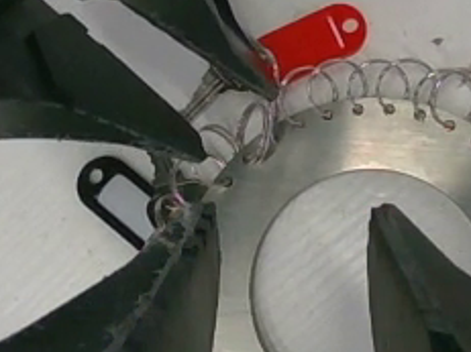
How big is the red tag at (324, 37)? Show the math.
Physical size ≈ 3.7 cm
Edge pixels: (276, 55), (366, 22)
Apparent size = √((366 - 276)² + (55 - 22)²) = 96 px
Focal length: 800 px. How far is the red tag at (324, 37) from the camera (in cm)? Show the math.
Depth = focal length · physical size / apparent size = 800 · 3.7 / 96 = 30.8 cm
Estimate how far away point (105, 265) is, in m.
0.30
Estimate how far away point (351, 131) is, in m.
0.30
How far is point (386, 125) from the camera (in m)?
0.29
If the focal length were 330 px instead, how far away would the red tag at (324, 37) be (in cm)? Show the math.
Depth = focal length · physical size / apparent size = 330 · 3.7 / 96 = 12.7 cm
